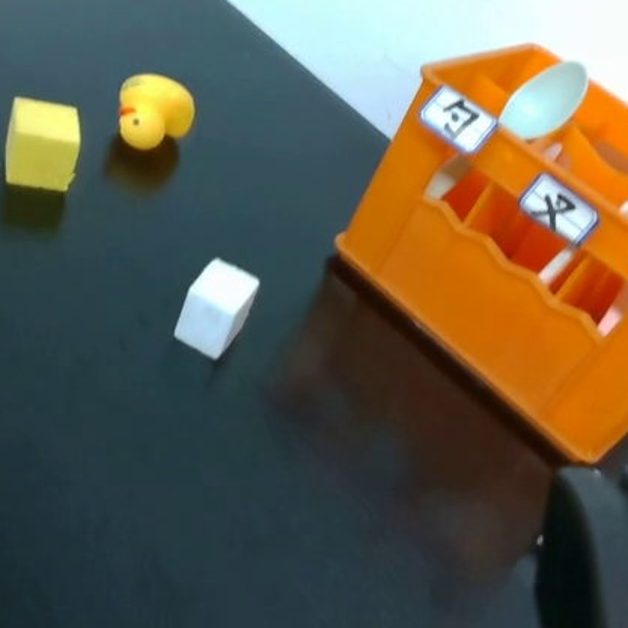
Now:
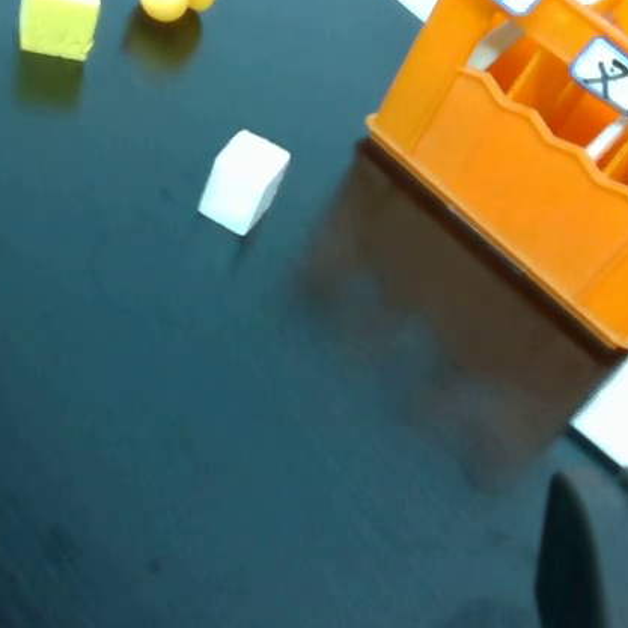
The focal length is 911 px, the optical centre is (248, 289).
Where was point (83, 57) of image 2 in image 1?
[65, 188]
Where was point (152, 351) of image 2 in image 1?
[127, 479]
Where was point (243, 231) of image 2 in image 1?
[216, 354]
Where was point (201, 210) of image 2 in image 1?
[176, 335]
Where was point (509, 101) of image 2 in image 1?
[466, 228]
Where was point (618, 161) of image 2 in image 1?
[569, 286]
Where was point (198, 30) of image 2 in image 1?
[175, 154]
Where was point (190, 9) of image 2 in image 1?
[167, 136]
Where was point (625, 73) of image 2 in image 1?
[570, 206]
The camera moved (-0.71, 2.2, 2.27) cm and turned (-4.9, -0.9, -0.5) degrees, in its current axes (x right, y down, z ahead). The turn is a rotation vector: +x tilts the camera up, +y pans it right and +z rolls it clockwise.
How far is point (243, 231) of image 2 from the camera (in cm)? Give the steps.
In image 1: (216, 354)
Lens distortion: small
With the camera's turn undone = (216, 354) rotated by (4.9, 0.9, 0.5) degrees = (230, 276)
Disparity in y = 276 - 231 = 45 px
Pixels from centre = 276 - 289 = -13 px
Depth = (focal length * move down - pixels from centre * move ahead) / disparity = (911 * 2.2 - (-13) * 2.27) / 45 = (2004.2 - (-29.51)) / 45 = 2033.71 / 45 = 45.2 cm
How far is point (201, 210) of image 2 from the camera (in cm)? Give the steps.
In image 1: (176, 335)
Lens distortion: small
With the camera's turn undone = (176, 335) rotated by (4.9, 0.9, 0.5) degrees = (190, 256)
Disparity in y = 256 - 210 = 46 px
Pixels from centre = 256 - 289 = -33 px
Depth = (focal length * move down - pixels from centre * move ahead) / disparity = (911 * 2.2 - (-33) * 2.27) / 46 = (2004.2 - (-74.91)) / 46 = 2079.11 / 46 = 45.2 cm
